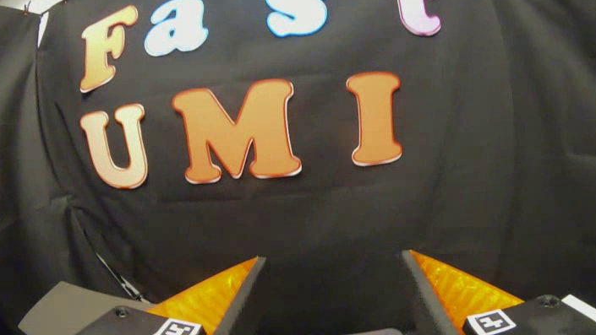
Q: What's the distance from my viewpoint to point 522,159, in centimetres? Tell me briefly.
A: The distance from the camera to point 522,159 is 76.5 cm.
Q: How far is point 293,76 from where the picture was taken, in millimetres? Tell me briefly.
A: Seen from the camera, point 293,76 lies at a depth of 814 mm.
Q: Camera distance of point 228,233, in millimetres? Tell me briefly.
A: Measured from the camera, point 228,233 is 925 mm away.
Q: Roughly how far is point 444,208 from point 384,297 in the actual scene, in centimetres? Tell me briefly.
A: The vector from point 444,208 to point 384,297 has a length of 47.7 cm.
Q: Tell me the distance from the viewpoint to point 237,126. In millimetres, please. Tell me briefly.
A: From the lens, point 237,126 is about 850 mm away.
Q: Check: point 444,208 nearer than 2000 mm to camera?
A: Yes
